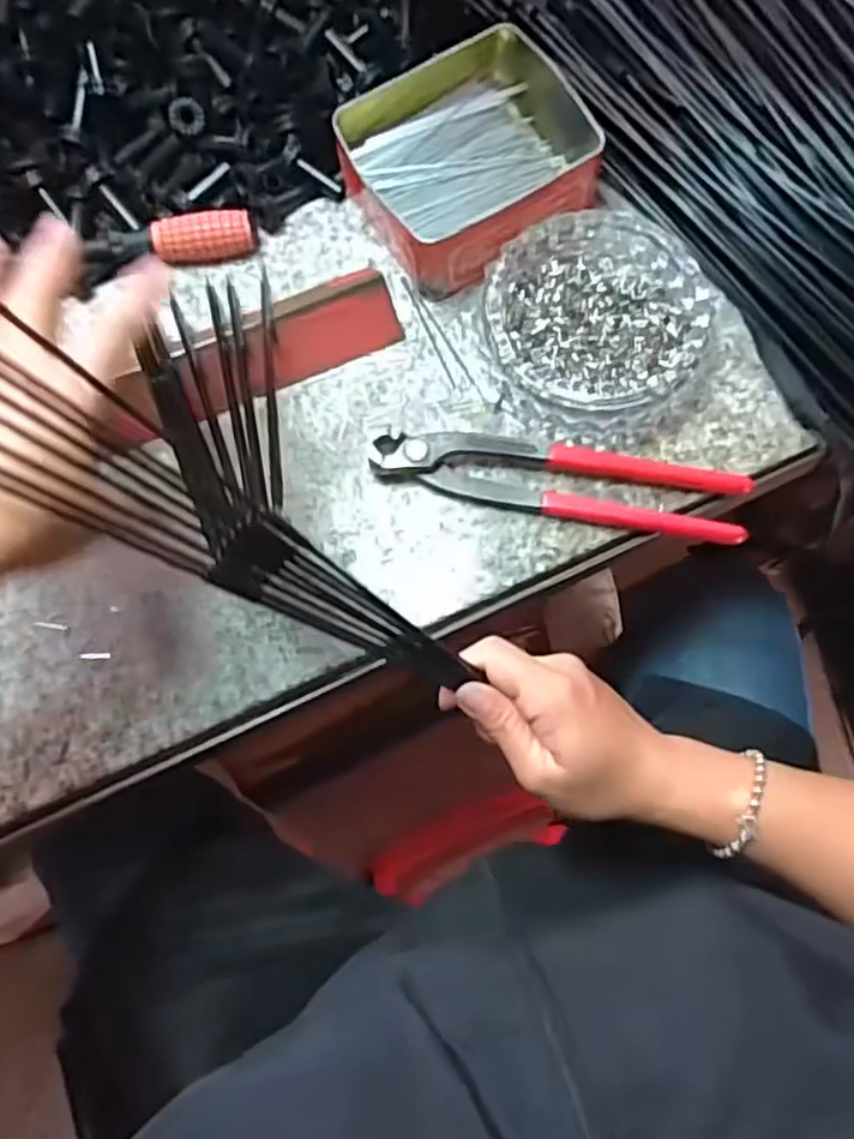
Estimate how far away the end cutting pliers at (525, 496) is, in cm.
40.1
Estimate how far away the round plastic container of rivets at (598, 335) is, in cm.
41.2
